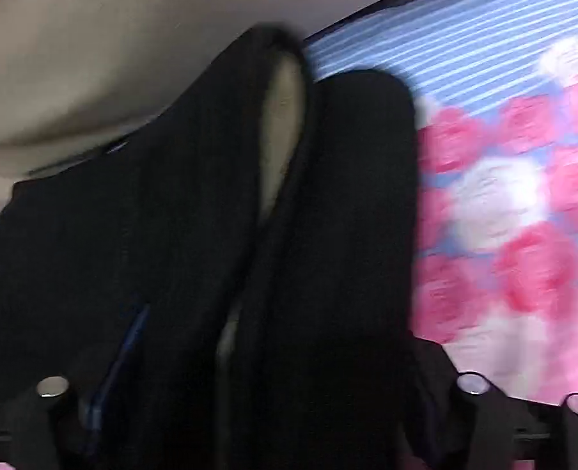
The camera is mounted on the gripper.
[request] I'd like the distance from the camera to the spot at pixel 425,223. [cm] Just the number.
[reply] 15.1
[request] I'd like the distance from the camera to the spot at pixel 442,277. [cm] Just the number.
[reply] 13.8
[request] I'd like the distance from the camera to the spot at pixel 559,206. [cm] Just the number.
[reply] 12.2
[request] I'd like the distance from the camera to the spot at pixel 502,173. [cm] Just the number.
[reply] 14.1
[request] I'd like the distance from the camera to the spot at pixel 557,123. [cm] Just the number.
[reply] 13.3
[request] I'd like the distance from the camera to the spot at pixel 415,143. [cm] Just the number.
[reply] 16.1
